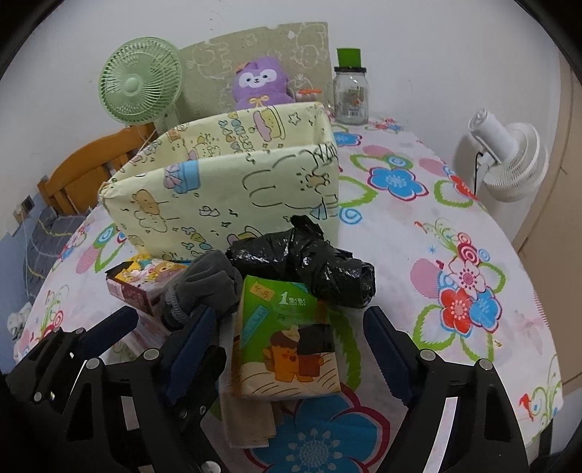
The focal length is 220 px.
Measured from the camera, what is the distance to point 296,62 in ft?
1.437

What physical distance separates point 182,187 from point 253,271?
0.074 metres

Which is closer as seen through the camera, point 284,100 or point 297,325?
point 297,325

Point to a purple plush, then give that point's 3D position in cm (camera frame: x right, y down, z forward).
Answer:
(260, 84), at (-6.5, -37.7, 40.8)

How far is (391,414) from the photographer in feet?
0.317

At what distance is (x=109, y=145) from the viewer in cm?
54.6

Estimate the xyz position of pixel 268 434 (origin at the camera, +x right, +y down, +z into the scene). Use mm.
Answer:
(-11, 101, 90)

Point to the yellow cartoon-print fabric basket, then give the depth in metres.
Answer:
(226, 193), 0.136 metres

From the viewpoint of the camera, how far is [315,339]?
0.117 metres

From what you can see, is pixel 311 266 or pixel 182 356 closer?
pixel 182 356

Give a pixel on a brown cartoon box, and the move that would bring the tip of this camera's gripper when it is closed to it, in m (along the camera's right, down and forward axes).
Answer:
(138, 284), offset (-0.113, -0.011, 0.009)

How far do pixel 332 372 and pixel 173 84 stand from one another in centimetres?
53.7

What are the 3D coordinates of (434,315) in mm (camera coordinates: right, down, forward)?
(108, 49, 136)

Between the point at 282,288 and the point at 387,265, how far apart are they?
0.094 m

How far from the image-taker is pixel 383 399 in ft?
0.343

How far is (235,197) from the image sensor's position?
5.43 inches

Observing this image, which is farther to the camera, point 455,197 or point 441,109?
point 441,109

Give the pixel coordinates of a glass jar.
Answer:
(351, 95)

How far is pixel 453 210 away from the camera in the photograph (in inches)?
8.24

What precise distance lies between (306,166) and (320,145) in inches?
0.57

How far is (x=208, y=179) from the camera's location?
0.128 m

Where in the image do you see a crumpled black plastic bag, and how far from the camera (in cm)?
(309, 262), 13.2 cm

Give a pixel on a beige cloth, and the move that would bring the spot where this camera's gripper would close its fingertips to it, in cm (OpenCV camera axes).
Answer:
(247, 418), offset (-2.4, 5.6, -3.4)
